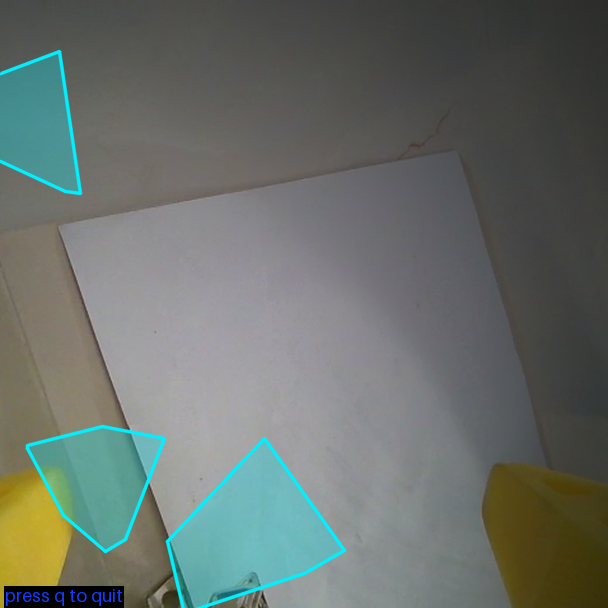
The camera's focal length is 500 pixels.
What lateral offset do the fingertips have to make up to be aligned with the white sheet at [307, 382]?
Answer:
0.5 inches right
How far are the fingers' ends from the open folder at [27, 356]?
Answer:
3.0 inches
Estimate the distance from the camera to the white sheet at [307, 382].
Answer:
7.2 inches
